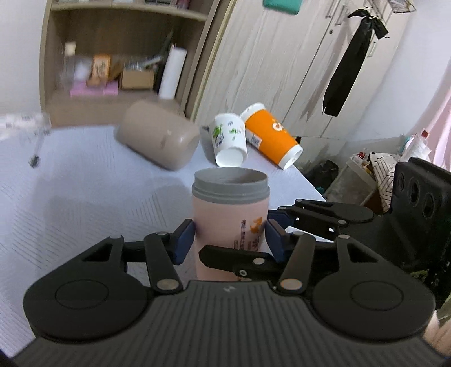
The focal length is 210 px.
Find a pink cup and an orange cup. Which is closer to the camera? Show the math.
Pink cup: pixel (230, 198), depth ≈ 12.8 cm
Orange cup: pixel (265, 133), depth ≈ 40.7 cm
Comparison: 12.8 < 40.7
Closer to the camera: pink cup
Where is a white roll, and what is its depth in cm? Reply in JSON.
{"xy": [177, 55], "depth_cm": 59.0}
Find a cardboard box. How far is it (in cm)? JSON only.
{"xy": [132, 79], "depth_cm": 61.5}
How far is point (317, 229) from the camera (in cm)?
17.2
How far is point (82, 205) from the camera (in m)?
0.202
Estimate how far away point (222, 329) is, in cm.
4.2
